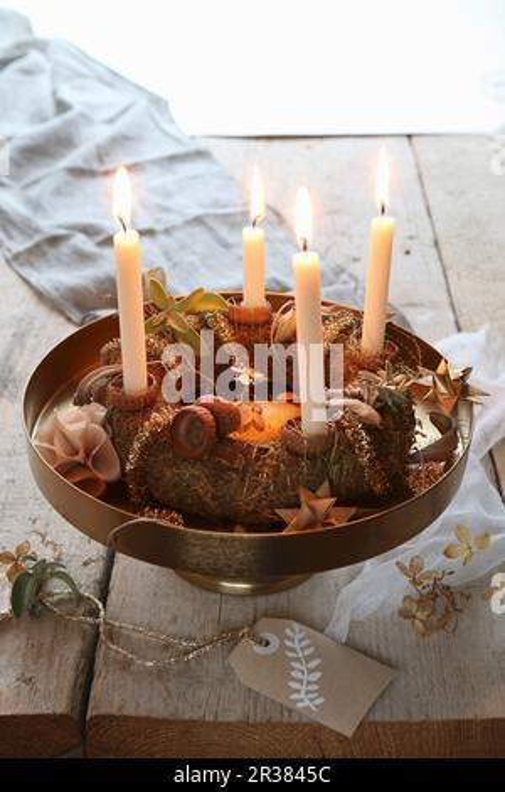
Find the true width of the white candle at pixel (308, 324). (Unit: mm) Roughly is fine. About 16 mm
Find the true width of the dried nut at pixel (192, 432). (Unit: mm) Roughly is fine. About 36 mm
Find the true width of the paper gift tag at pixel (310, 673). (Unit: mm) Roughly is fine. About 56 mm
Report the depth value at the paper gift tag at pixel (310, 673). (Unit: mm) Roughly is fine. About 1238 mm
At what distance from the camera does the wooden star ornament at pixel (315, 511) appear (mm)? Roughly is fine. About 1166 mm
